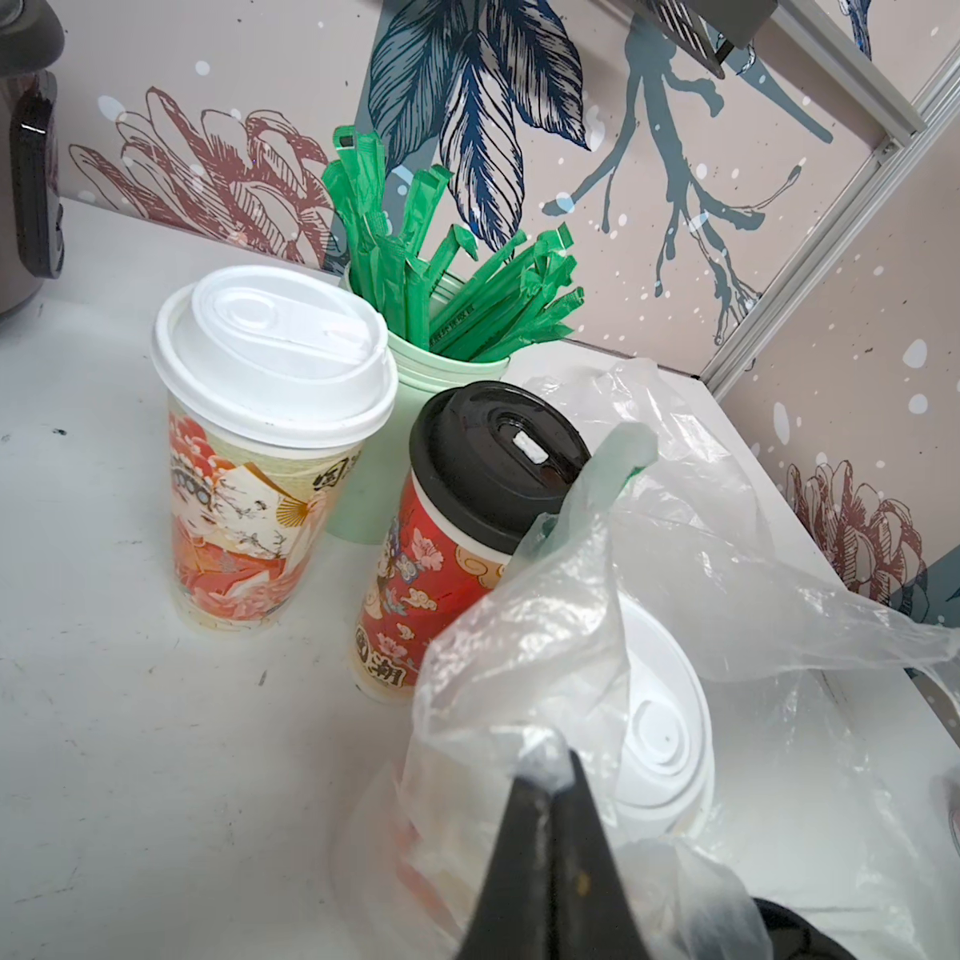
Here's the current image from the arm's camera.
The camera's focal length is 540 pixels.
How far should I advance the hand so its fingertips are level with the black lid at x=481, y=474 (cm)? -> 12.3
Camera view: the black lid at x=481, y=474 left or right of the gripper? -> left
